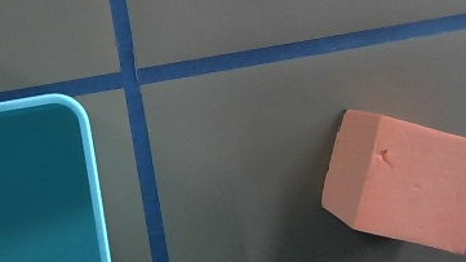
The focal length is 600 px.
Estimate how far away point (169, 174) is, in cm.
36.0
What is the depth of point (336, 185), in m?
0.350
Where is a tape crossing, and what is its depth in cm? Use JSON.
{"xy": [131, 75], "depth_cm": 35.8}
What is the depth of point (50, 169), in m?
0.352
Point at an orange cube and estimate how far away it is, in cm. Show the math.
Location: (408, 178)
Endpoints: (390, 237), (417, 125)
Size in the image = sqrt((417 - 390)^2 + (237 - 125)^2) = 115 px
True size: about 6.0 cm
Depth = focal length * true size / size in the image = 600 * 6.0 / 115 = 31.3 cm
